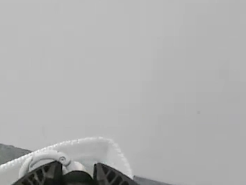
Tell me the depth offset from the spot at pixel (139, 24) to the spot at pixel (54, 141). Approx. 3 in.
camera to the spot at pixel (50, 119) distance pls Approx. 20 in.
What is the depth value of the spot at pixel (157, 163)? Approx. 20 in.
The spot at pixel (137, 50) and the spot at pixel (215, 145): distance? Approx. 8 in.
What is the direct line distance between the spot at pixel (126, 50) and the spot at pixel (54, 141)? Approx. 8 in.
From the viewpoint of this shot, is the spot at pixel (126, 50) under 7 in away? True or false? False.
